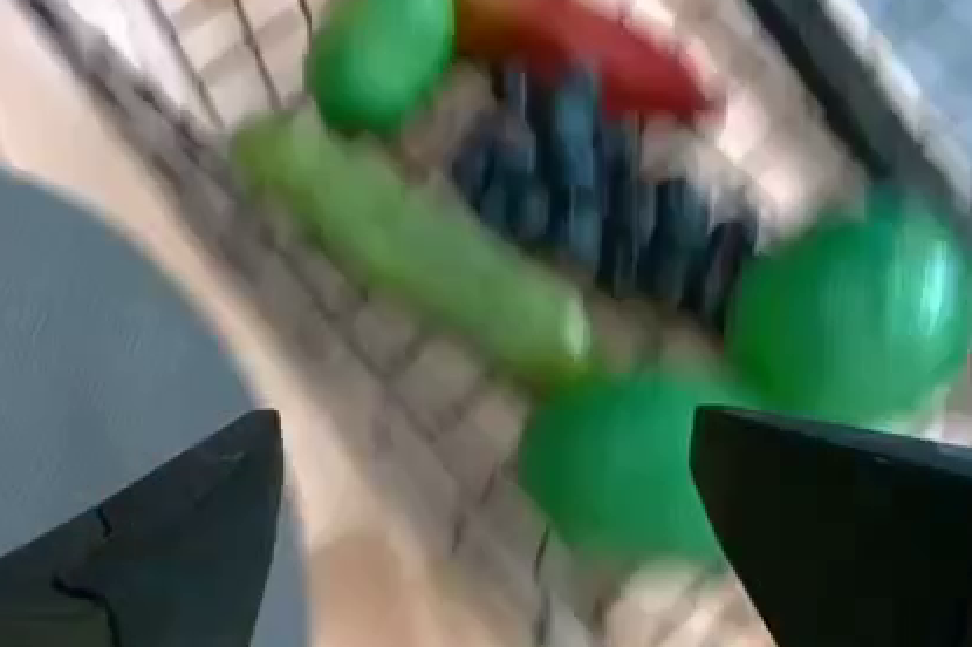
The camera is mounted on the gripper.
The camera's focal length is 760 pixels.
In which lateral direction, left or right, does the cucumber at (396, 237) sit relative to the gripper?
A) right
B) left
B
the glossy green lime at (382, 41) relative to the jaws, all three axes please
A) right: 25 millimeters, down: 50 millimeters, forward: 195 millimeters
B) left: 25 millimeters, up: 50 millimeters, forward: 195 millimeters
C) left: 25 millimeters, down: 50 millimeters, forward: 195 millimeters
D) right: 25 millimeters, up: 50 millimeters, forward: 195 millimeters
B
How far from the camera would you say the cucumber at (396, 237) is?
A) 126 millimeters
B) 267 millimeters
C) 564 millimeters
B
